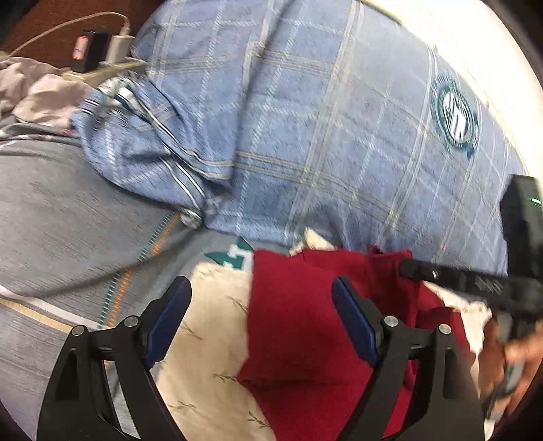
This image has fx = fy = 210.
Tell me the distance from the viewpoint to the surface at <141, 232>.
A. 16.7 cm
B. 7.8 cm
A
Can you tell me which is farther away, the surface at <335, 205> or the surface at <292, 380>?
A. the surface at <292, 380>
B. the surface at <335, 205>
B
Which would the camera see as farther away: the surface at <303, 320> or the surface at <306, 378>?
A. the surface at <306, 378>
B. the surface at <303, 320>
B
Can you tell how far the surface at <208, 193> is from the camera?
A. 24.9 cm
B. 42.8 cm
A
Estimate the distance between the camera and the surface at <211, 303>.
A. 6.8 cm
B. 29.6 cm
C. 11.2 cm
D. 18.2 cm
D
Straight-line distance, the surface at <211, 303> to the surface at <292, 380>?
A. 40.1 cm
B. 20.1 cm
C. 10.1 cm
D. 80.1 cm
C
